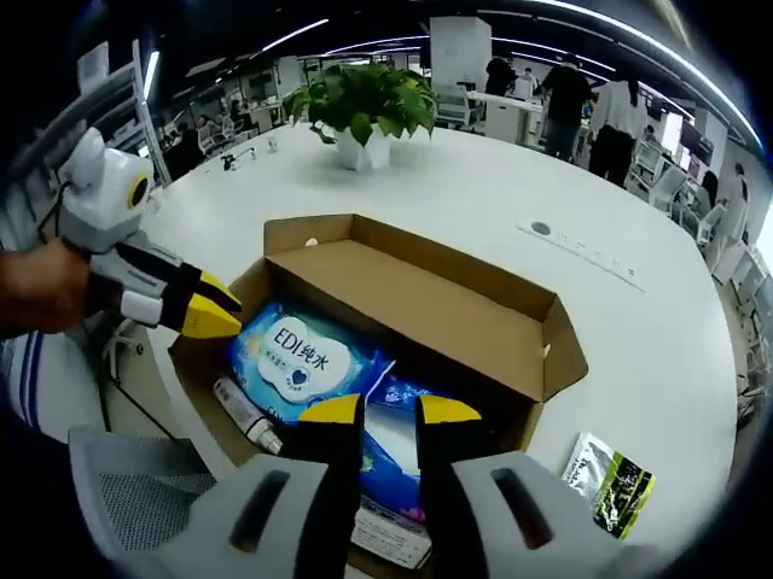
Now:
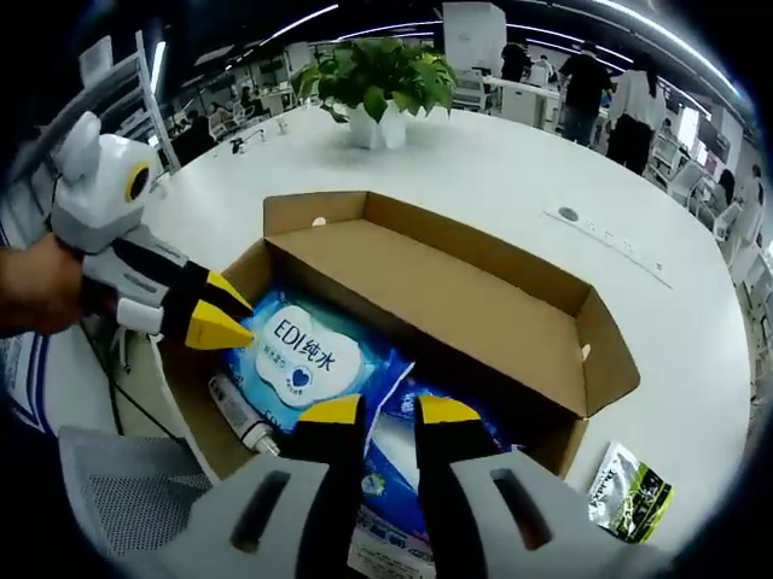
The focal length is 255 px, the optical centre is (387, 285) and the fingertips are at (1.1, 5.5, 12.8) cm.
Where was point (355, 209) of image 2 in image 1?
[343, 230]
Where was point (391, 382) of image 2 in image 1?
[376, 377]
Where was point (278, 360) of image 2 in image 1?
[279, 362]
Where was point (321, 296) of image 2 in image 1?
[315, 307]
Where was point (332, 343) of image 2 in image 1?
[326, 347]
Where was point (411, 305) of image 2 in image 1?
[393, 314]
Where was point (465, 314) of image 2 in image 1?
[438, 321]
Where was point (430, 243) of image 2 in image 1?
[410, 260]
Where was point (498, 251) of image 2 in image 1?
[471, 267]
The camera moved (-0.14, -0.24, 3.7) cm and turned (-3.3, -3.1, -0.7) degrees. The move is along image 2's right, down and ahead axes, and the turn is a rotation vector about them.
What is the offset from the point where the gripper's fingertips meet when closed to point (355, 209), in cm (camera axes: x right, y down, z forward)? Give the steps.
Match in image 1: (343, 230)
Lens distortion: small
With the camera's turn undone = (343, 230) rotated by (3.3, 3.1, 0.7) degrees = (357, 214)
Disparity in y = 214 - 209 = 5 px, too small to triangulate
Depth by eye ≈ 32.2 cm
Right of the camera ≈ -4.1 cm
Down from the camera ≈ -10.0 cm
Offset = (right, down, depth) - fingertips = (-4.1, -10.0, 32.2) - (1.1, 5.5, 12.8) = (-5.2, -15.5, 19.4) cm
Would closing now pinch that exact spot? no
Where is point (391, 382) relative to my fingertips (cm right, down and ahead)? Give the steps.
Match in image 1: (376, 377)
Lens distortion: small
With the camera's turn undone = (376, 377) rotated by (3.3, 3.1, 0.7) degrees = (389, 361)
Disparity in y = 361 - 382 = -21 px
Pixels from centre = 361 - 285 = 76 px
Depth = (focal length · move down - pixels from centre · move ahead) / disparity = (255 · (-0.24) - 76 · 3.7) / (-21) = (-61.2 - 281.2) / (-21) = -342.4 / (-21) = 16.3 cm
Right of the camera ≈ 0.3 cm
Down from the camera ≈ 6.6 cm
Offset = (right, down, depth) - fingertips = (0.3, 6.6, 16.3) - (1.1, 5.5, 12.8) = (-0.8, 1.1, 3.5) cm
Would closing now pinch that exact spot? no
